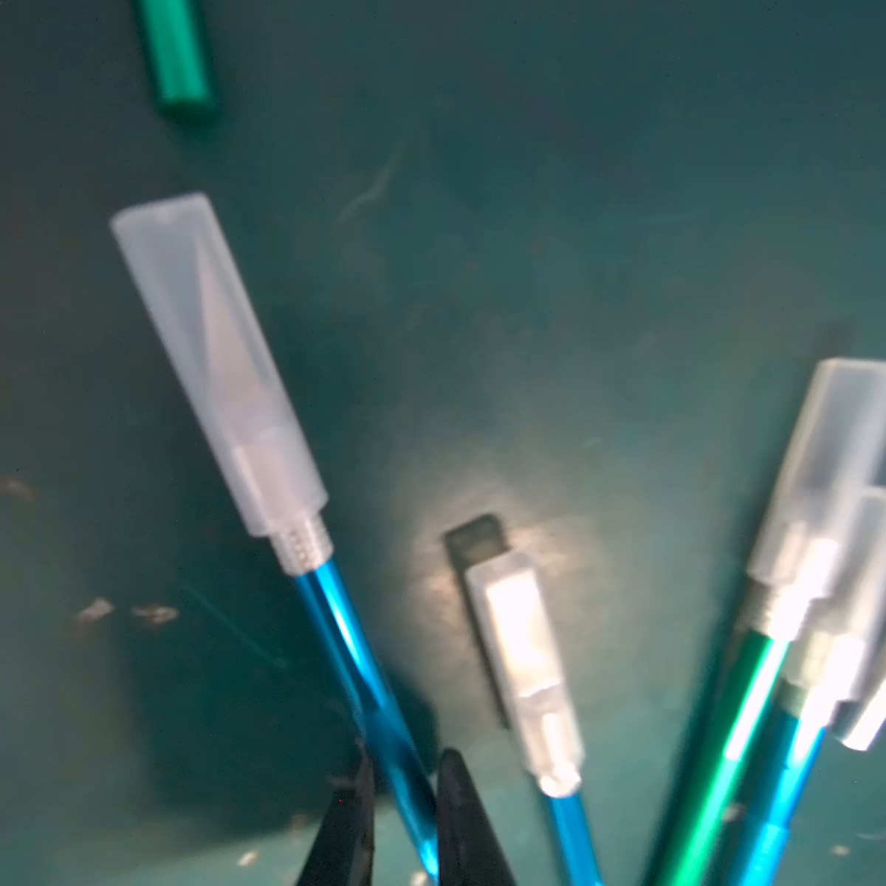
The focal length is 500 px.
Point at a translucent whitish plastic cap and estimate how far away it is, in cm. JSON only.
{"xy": [170, 232], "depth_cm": 6.5}
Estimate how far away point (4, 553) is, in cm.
7.3
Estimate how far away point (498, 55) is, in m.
0.068
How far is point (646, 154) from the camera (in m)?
0.075
